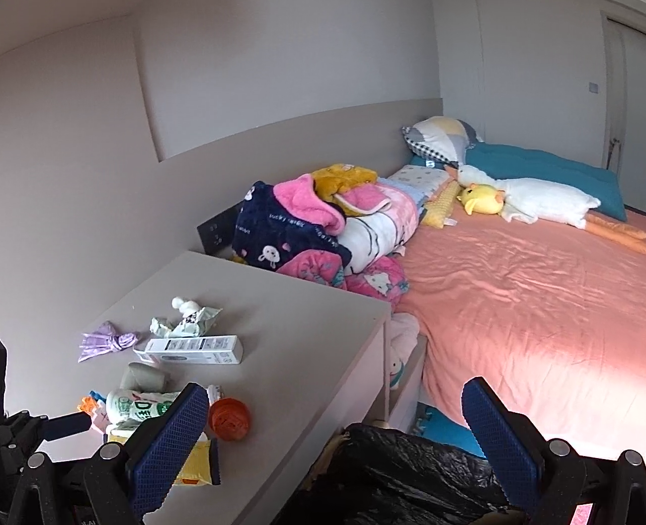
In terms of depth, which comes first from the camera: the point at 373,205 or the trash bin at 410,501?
The trash bin at 410,501, by the look of it.
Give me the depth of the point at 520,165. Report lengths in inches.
Somewhere near 54.8in.
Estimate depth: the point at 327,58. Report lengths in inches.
It's roughly 38.0in from the lens.
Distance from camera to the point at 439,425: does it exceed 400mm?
yes
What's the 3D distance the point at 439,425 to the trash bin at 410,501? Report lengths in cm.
Roughly 66.6cm in a straight line.
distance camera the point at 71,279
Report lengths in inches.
The point at 71,279 sits about 17.4in away.
